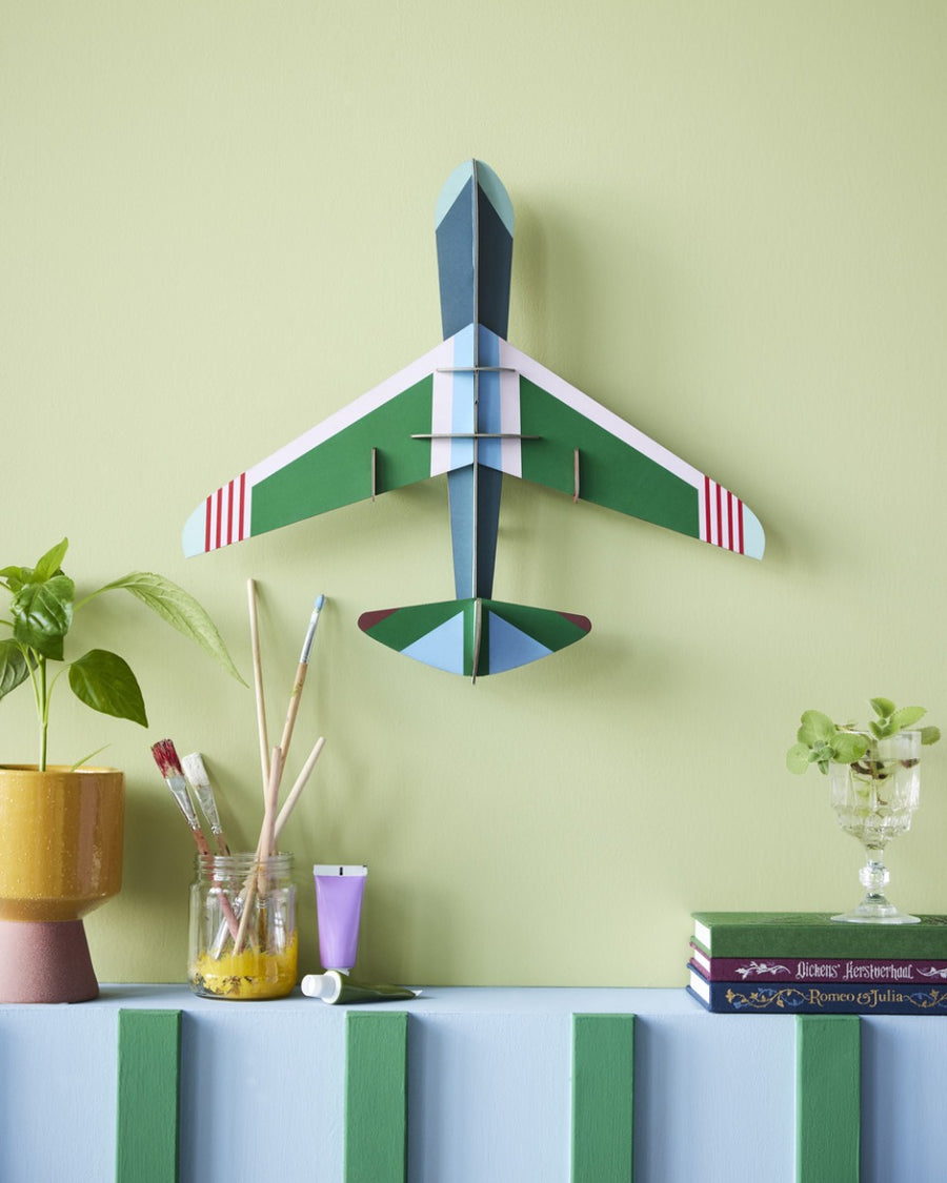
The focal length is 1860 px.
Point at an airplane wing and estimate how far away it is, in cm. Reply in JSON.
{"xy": [603, 455], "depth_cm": 148.5}
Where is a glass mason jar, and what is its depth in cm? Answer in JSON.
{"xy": [243, 927], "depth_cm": 141.4}
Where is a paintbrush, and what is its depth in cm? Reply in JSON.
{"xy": [258, 681], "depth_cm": 148.7}
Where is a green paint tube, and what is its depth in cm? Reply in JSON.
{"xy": [351, 990], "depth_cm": 141.0}
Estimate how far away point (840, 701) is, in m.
1.516
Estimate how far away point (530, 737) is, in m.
1.508
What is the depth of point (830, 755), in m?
1.440
